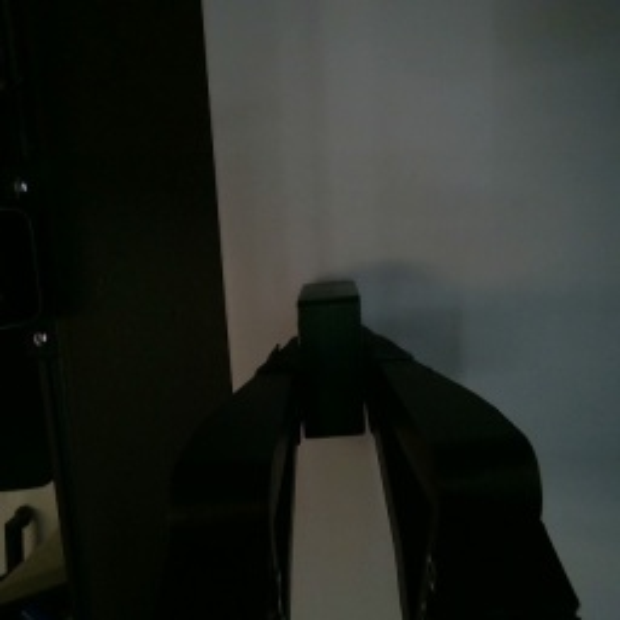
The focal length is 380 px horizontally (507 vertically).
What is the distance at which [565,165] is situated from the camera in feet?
0.453

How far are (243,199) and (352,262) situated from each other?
0.168ft

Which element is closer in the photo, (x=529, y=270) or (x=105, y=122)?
(x=529, y=270)

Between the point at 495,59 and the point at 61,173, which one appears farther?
the point at 61,173

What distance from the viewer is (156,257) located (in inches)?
6.89

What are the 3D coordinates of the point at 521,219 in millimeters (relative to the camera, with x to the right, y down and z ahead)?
(80, -26, 143)

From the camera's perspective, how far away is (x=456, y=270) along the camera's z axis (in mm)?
150

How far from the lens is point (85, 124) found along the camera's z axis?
173 mm

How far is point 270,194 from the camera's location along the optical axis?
16.1 centimetres

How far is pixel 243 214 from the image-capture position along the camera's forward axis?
164 mm

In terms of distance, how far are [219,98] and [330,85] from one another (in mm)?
48

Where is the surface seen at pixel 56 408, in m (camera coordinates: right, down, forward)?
(-0.134, 0.038, 0.197)

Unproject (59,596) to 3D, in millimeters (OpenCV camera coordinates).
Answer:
(-144, 122, 214)

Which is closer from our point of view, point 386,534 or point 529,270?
point 529,270

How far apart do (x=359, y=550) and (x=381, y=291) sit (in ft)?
0.298

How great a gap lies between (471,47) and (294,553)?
17.9 centimetres

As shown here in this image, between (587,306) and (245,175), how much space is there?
0.141 meters

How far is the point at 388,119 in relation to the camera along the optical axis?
0.486 ft

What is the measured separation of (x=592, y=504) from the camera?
5.96 inches

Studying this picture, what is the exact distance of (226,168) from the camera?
16.3cm

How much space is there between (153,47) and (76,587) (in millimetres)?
217
